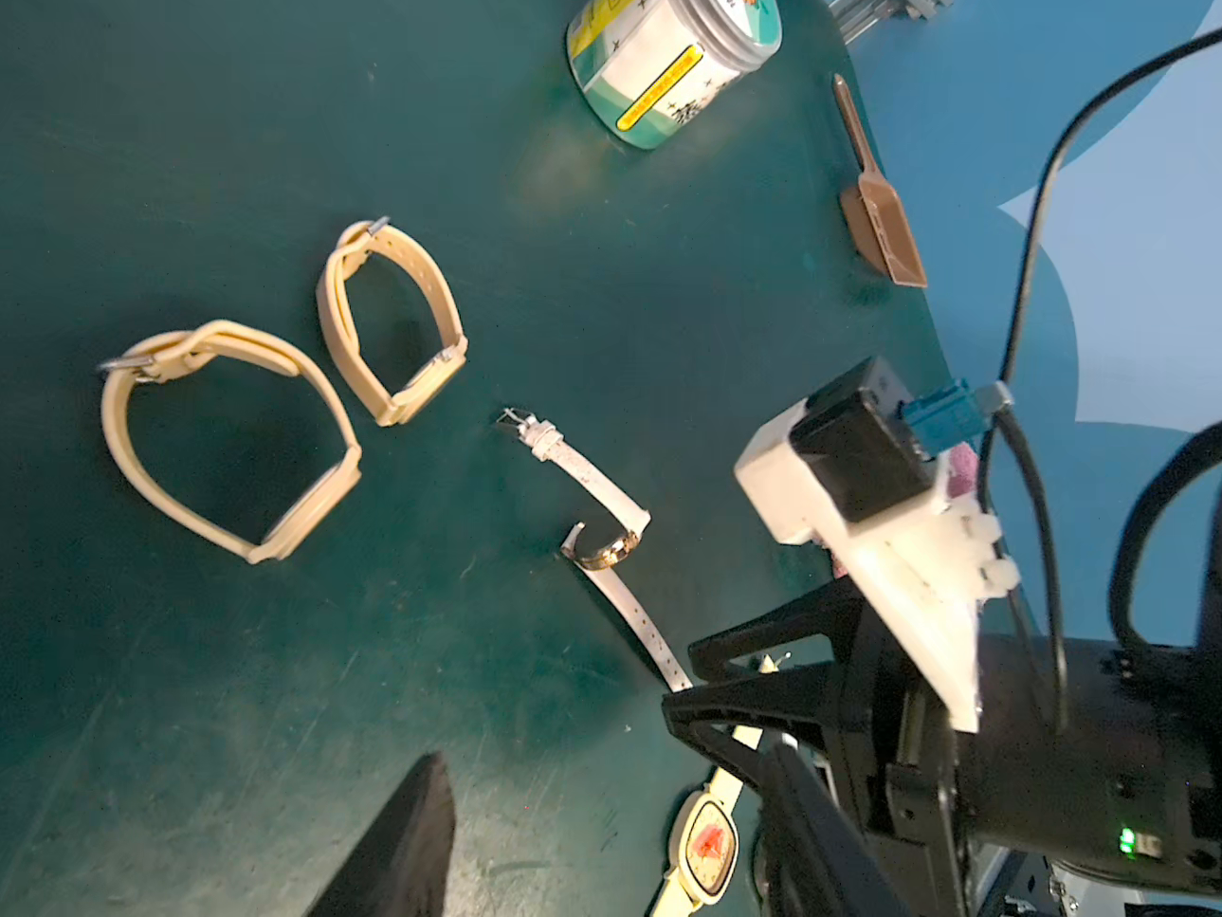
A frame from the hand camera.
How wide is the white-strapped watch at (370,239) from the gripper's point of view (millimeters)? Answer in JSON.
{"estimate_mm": 49}
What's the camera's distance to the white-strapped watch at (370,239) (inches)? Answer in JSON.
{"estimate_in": 8.7}
